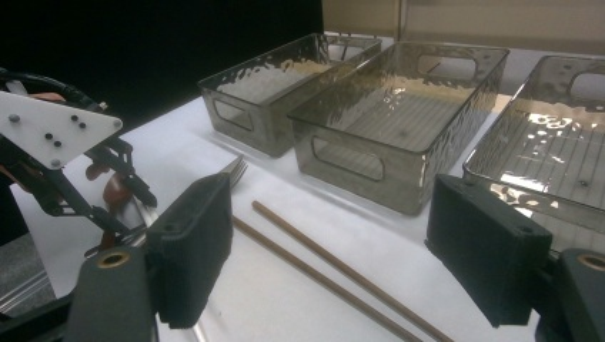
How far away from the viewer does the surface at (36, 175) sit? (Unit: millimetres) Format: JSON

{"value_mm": 254}

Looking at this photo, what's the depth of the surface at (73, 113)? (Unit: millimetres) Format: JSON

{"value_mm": 225}

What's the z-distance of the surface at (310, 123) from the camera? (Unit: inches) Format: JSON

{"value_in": 12.2}

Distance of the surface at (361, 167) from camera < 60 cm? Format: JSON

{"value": true}

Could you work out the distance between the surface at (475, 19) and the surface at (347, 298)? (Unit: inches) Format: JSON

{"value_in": 25.4}

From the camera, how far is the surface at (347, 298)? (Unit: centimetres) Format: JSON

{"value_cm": 24.1}

